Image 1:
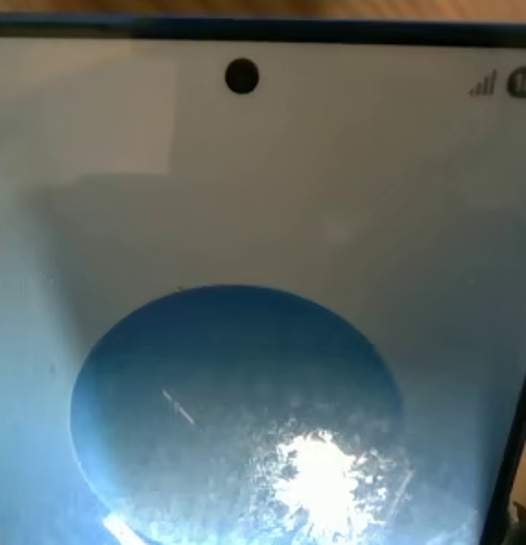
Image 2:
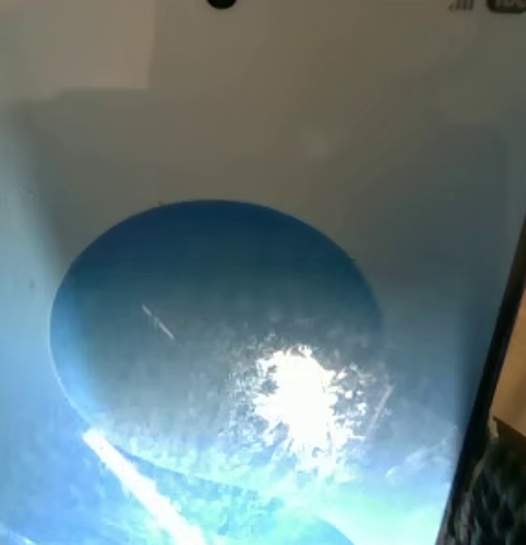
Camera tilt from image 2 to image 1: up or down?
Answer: up
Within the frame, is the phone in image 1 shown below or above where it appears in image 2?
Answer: below
